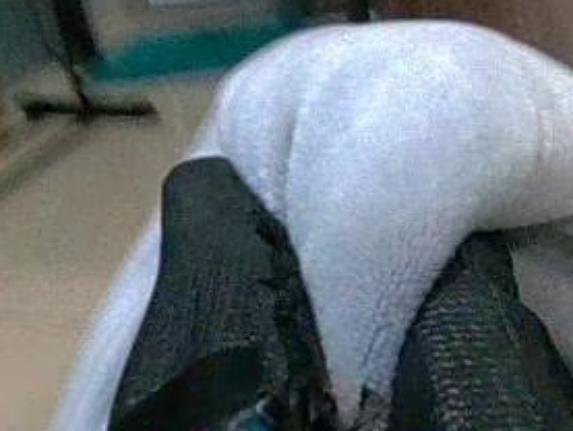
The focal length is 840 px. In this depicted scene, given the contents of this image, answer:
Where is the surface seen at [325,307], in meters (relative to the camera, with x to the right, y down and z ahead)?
(0.003, 0.007, 0.067)

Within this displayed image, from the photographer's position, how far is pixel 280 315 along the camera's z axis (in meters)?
0.064

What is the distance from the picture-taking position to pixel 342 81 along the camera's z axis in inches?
3.03

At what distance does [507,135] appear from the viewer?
0.071 meters

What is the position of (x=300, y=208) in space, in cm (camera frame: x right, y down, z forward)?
(0.1, -0.1, 7.2)

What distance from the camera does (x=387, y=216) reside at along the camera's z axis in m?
0.067

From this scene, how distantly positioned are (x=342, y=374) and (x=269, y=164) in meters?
0.023

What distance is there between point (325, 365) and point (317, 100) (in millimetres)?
25

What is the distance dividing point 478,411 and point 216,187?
34mm

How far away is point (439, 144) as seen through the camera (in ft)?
0.226

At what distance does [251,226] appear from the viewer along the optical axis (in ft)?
0.241

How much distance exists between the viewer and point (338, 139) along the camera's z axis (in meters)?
0.073

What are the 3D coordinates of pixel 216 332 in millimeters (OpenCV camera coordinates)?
(-5, 8, 63)

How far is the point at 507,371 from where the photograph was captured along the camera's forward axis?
62mm

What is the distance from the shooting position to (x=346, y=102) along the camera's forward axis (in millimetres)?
75
